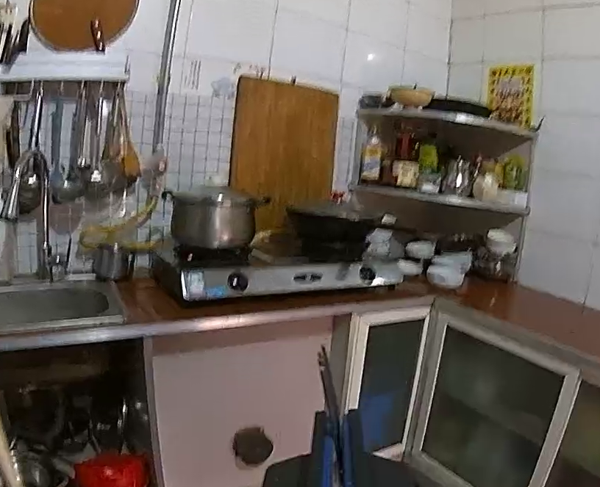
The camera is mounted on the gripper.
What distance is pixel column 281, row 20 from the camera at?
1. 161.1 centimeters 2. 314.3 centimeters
1
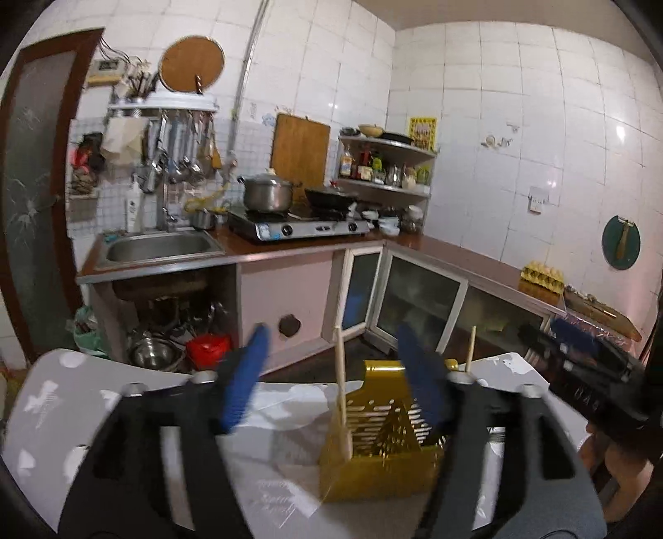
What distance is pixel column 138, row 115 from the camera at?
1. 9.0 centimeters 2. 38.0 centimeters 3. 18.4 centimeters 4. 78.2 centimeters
4
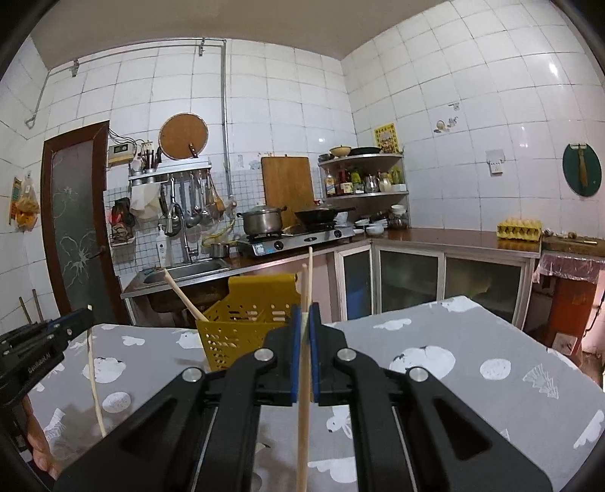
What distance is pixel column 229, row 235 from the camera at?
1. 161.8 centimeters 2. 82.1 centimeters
1
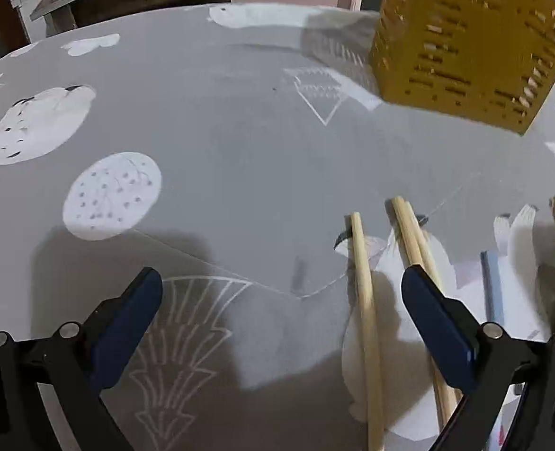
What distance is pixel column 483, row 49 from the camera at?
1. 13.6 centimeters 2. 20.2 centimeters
1
